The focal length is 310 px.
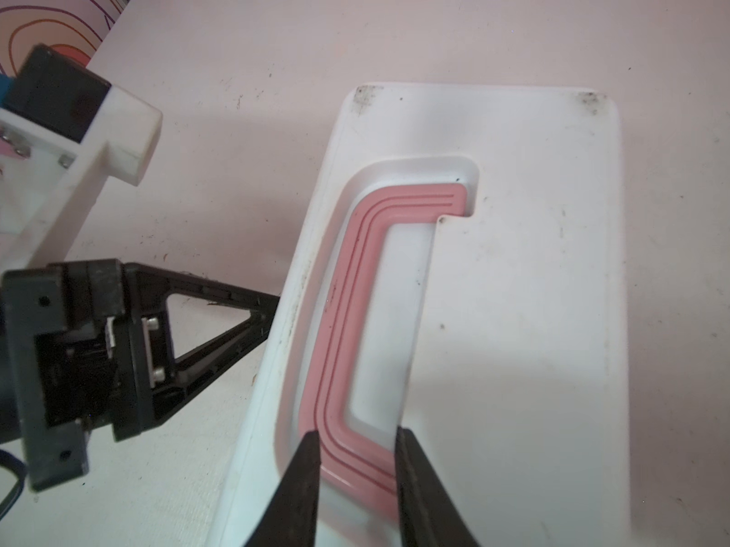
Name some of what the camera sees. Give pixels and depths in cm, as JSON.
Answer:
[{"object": "ribbed pink handle", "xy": [358, 265], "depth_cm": 14.7}, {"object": "scuffed white lid", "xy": [524, 309], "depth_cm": 12.2}]

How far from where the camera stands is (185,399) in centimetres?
13.7

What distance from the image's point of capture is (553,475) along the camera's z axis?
10.5 cm

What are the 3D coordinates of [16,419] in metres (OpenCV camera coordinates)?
(-0.127, 0.050, 0.106)

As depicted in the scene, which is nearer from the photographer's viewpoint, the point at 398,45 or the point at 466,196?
the point at 466,196

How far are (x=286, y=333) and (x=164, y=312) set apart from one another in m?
0.056

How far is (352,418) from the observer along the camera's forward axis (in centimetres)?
13.1

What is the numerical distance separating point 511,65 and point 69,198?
0.383 meters

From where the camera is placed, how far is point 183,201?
338mm

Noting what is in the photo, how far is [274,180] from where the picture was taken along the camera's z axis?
1.066 ft

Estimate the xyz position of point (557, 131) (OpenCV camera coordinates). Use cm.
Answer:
(8.8, -6.1, 14.4)

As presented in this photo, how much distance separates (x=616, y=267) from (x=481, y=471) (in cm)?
8.8

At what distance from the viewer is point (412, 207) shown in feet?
0.491

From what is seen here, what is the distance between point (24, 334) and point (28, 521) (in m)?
0.299

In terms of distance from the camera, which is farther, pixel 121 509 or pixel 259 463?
pixel 121 509

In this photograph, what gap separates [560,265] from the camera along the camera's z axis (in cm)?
12.5

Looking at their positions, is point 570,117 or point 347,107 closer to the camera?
point 570,117

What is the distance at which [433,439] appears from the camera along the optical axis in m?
0.113
